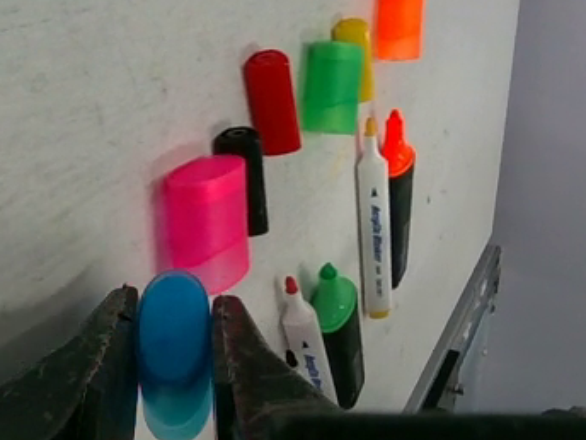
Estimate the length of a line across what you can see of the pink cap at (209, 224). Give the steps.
Real size ≈ 2.2 cm
Edges: (165, 226), (247, 223)
Size in the image = √((247 − 165)² + (226 − 223)²) = 82 px
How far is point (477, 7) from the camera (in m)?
0.444
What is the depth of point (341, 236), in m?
0.291
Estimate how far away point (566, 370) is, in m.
0.768
